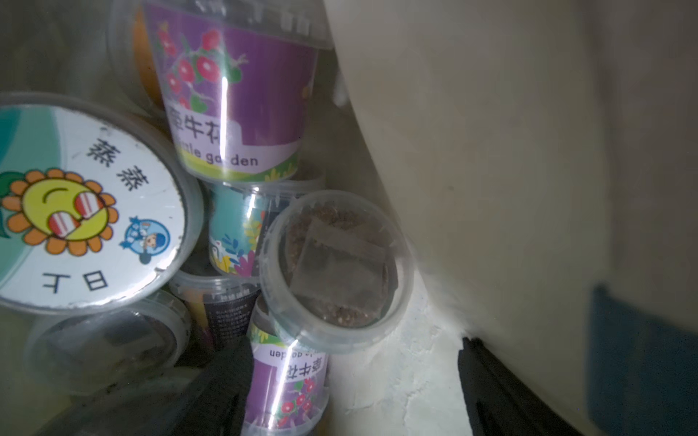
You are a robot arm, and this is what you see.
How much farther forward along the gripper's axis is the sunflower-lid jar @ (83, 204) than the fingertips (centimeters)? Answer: 3 centimeters
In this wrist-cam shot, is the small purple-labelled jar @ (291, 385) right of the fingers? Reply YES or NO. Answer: NO
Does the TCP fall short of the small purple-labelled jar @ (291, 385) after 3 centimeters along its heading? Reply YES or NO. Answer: NO
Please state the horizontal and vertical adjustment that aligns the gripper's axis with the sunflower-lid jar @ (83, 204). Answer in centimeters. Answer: left by 12 centimeters, then up by 5 centimeters
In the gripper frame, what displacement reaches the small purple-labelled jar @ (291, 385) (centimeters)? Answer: left by 3 centimeters, then down by 4 centimeters, then forward by 1 centimeter
